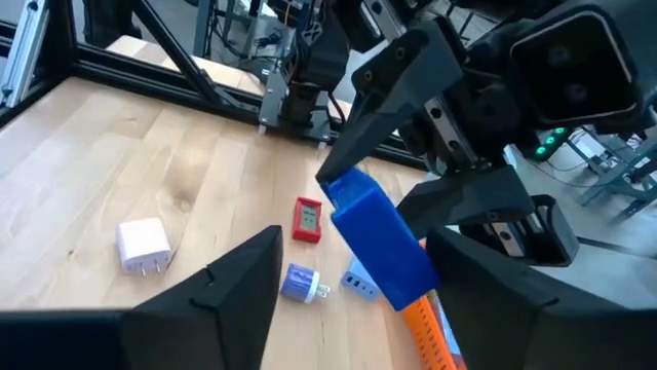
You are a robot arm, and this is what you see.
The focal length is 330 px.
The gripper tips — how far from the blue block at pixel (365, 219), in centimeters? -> 2.1 centimeters.
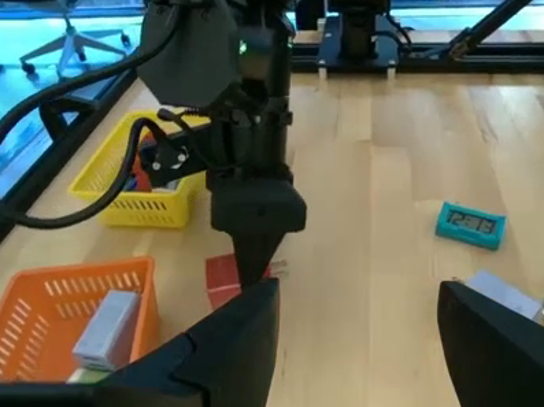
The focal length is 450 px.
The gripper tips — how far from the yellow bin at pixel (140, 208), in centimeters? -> 37.8 centimeters.
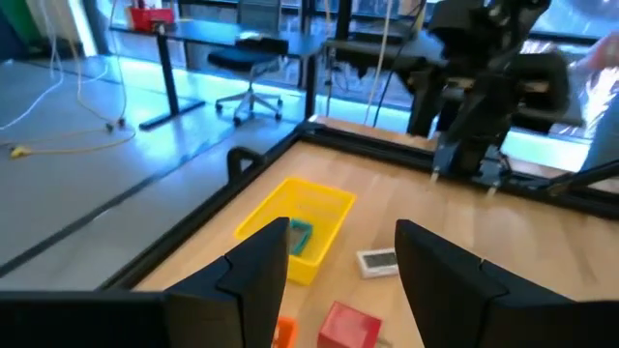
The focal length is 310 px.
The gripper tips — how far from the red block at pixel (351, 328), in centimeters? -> 25.3 centimeters.
